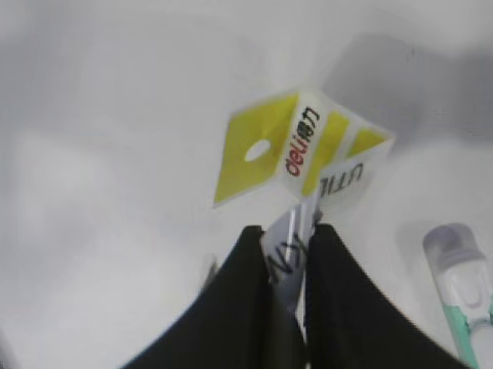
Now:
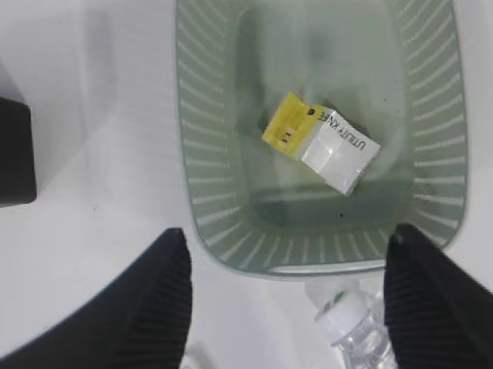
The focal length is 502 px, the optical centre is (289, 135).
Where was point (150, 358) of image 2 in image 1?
on the gripper
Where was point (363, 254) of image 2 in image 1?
out of view
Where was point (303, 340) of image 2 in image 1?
out of view
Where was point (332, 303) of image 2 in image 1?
out of view
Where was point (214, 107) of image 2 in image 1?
out of view
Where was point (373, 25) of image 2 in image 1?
out of view
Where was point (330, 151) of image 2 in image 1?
out of view
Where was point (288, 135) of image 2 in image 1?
out of view
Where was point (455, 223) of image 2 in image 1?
out of view
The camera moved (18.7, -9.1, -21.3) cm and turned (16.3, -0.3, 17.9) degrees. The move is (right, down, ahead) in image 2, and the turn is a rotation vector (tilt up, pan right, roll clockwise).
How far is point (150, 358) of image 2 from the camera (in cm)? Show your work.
In image 1: it moves with the camera, so can't triangulate
Depth by eye ~ 8.8 cm
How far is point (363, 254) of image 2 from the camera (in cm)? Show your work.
In image 1: out of view, so can't triangulate
Depth by eye ~ 28.0 cm
